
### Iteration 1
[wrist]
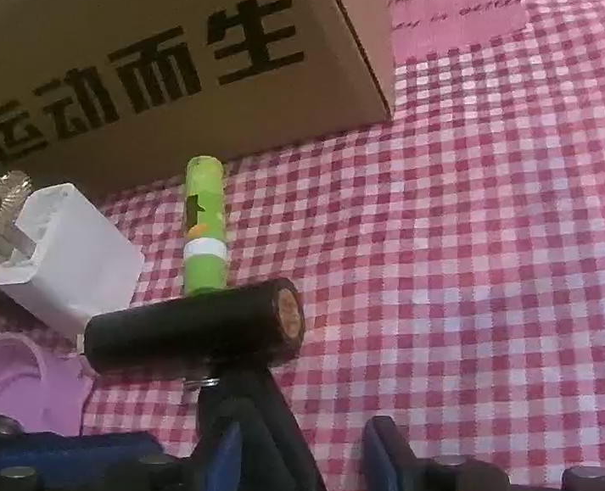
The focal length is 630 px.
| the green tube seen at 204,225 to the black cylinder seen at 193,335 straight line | 4.7cm |
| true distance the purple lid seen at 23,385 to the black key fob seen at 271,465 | 12.5cm |

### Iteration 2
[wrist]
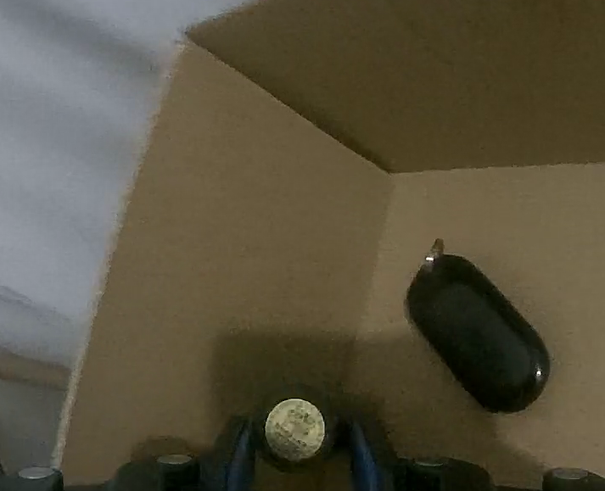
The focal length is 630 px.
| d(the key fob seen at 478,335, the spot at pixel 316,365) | 6.1cm |
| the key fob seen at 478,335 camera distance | 18.7cm |
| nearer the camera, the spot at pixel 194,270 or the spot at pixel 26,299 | the spot at pixel 194,270 |
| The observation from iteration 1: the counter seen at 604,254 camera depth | 16.7cm |
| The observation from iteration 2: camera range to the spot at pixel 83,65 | 102.3cm |
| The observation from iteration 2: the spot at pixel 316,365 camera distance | 22.0cm |
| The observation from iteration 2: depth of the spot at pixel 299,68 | 18.4cm |
